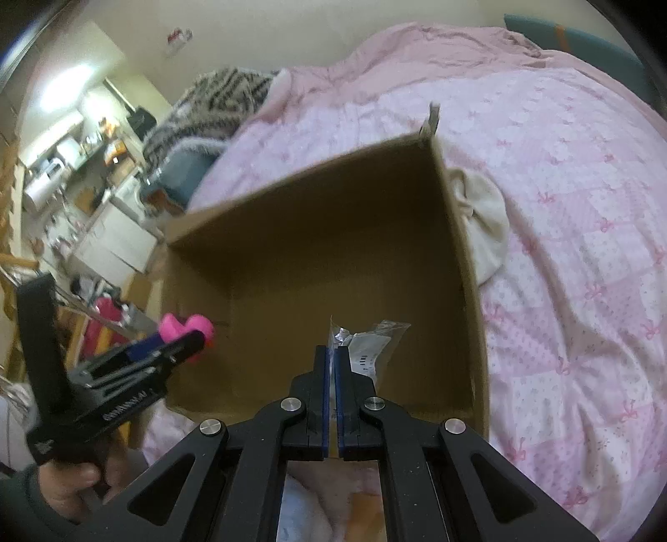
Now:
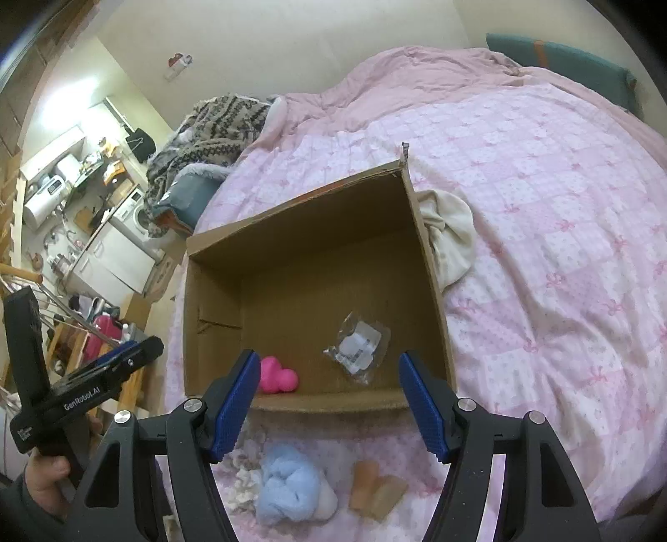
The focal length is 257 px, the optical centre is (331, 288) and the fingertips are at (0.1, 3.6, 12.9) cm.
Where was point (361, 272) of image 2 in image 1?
[370, 263]
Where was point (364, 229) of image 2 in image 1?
[377, 213]
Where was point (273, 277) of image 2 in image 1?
[266, 266]
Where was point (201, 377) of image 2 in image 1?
[184, 382]
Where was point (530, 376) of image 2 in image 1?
[560, 405]
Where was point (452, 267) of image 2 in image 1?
[481, 263]
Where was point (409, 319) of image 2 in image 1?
[427, 328]
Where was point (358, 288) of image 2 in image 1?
[367, 282]
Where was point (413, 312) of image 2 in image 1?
[433, 320]
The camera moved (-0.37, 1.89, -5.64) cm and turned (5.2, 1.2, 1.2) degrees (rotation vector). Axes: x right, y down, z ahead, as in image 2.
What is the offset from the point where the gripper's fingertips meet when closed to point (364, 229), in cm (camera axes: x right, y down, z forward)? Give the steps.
Same point in image 1: (377, 213)
Lens distortion: small
Without the rotation = (377, 213) rotated by (-5.2, -1.2, -1.2) degrees = (369, 237)
Disparity in y = 237 - 229 = 8 px, too small to triangulate
Depth ≈ 28.4 cm
Right of the camera ≈ 3.8 cm
Down from the camera ≈ -6.7 cm
Offset = (right, down, depth) - fingertips = (3.8, -6.7, 28.4) - (0.1, 3.6, 12.9) = (3.7, -10.3, 15.5) cm
Would the fingertips close on that exact spot? no
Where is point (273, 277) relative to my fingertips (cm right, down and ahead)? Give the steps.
Same point in image 1: (266, 266)
Lens distortion: small
Without the rotation = (266, 266) rotated by (-5.2, -1.2, -1.2) degrees = (260, 291)
Disparity in y = 291 - 277 = 14 px
Pixels from centre = 291 - 288 = 3 px
Depth = (focal length × move down - pixels from centre × move ahead) / disparity = (257 × 1.89 - 3 × (-5.64)) / 14 = (485.73 - (-16.92)) / 14 = 502.65 / 14 = 35.9 cm
Right of the camera ≈ -8.3 cm
Down from the camera ≈ -1.6 cm
Offset = (right, down, depth) - fingertips = (-8.3, -1.6, 35.9) - (0.1, 3.6, 12.9) = (-8.4, -5.2, 23.0) cm
Would the fingertips close on that exact spot? no
